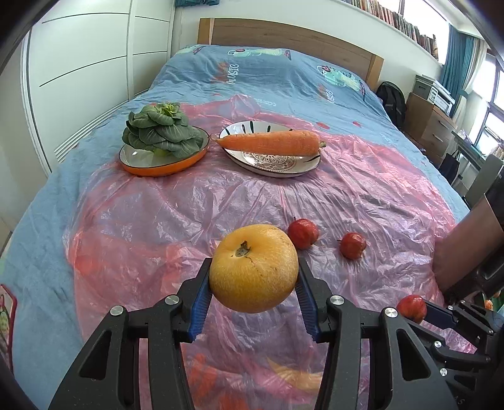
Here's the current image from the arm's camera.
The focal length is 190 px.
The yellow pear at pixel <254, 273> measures 4.6 cm across.
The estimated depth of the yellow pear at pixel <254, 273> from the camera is 8.8 cm.
